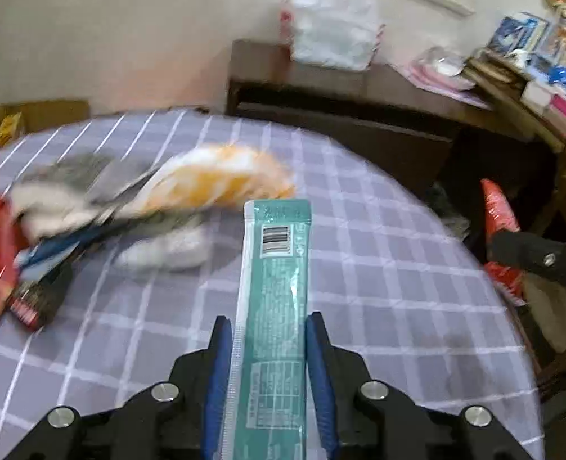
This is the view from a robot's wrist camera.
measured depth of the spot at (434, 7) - 35.8 inches
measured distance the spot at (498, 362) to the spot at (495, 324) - 1.4 inches
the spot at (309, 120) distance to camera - 28.7 inches
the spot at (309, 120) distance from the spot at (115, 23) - 28.7 inches
